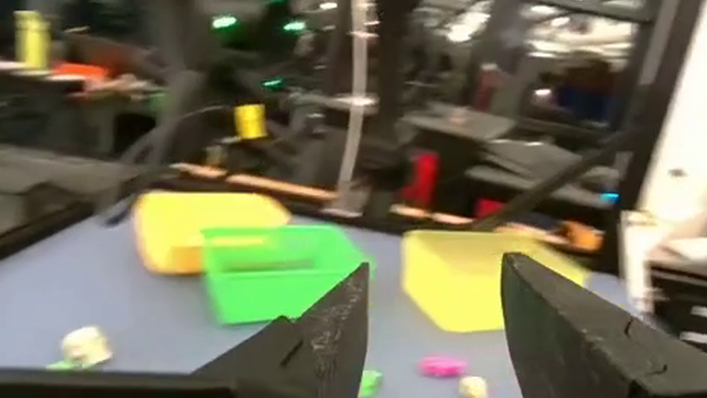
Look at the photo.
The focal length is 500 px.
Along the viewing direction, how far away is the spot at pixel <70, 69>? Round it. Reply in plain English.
2.26 metres, roughly.
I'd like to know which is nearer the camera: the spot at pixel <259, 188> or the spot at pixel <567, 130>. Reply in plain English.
That's the spot at pixel <259, 188>.
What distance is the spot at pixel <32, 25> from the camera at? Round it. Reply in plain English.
That's 2.22 metres.
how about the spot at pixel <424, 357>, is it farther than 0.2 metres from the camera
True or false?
true
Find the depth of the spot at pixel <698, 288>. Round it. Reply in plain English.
Depth: 0.73 metres.
